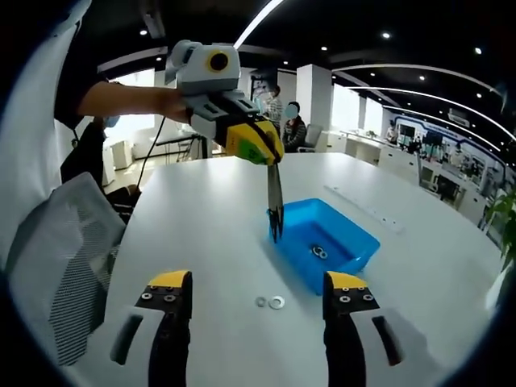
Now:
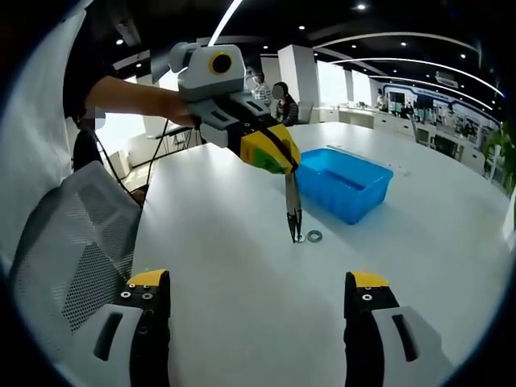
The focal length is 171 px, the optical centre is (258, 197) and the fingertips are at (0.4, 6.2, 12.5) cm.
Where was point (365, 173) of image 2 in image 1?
[351, 237]
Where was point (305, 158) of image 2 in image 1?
[293, 209]
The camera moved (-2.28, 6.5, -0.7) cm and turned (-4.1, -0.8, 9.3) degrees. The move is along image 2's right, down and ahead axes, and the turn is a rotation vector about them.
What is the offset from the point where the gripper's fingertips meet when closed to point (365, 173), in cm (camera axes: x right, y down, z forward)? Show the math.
In image 1: (351, 237)
Lens distortion: too large to triangulate
Estimated depth: about 26.5 cm
Right of the camera: about 19.5 cm
Down from the camera: about -4.3 cm
From the fingertips = (right, down, depth) - fingertips = (19.5, -4.3, 26.5) - (0.4, 6.2, 12.5) = (19.1, -10.5, 14.0) cm
Between the fingers? no
